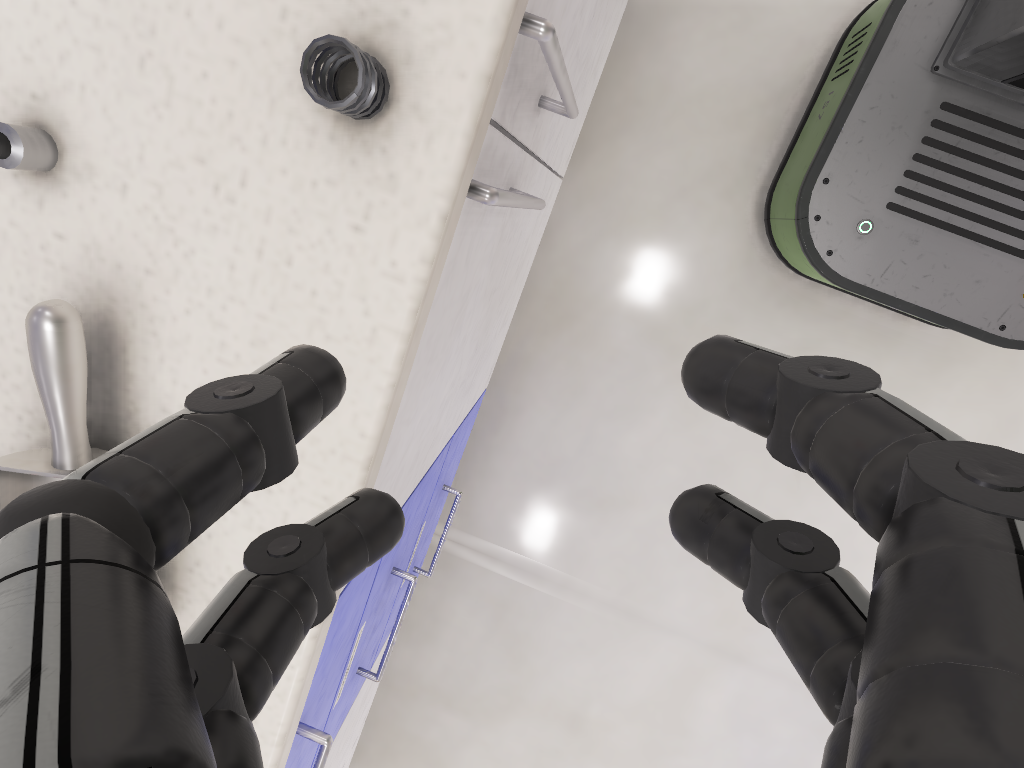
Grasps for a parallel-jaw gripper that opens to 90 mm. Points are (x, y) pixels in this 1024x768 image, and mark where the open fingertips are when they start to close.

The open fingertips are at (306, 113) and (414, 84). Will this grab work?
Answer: Yes

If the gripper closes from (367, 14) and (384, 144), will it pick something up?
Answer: Yes

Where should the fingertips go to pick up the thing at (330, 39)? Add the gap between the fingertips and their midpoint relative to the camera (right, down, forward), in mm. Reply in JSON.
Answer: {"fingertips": [[335, 140], [376, 25]], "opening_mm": 48, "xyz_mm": [-66, -126, 252]}

